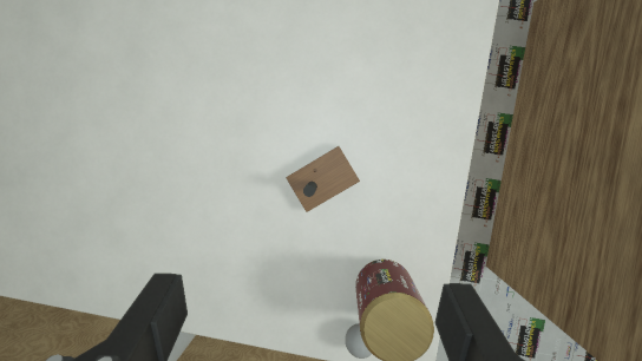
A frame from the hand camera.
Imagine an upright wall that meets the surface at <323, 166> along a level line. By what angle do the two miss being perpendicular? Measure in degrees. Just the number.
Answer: 1
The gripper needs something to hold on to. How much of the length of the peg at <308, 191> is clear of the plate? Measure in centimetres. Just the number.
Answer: 4
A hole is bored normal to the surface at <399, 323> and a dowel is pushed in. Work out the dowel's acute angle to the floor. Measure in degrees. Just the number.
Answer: 90
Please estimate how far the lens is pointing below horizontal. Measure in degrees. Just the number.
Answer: 83
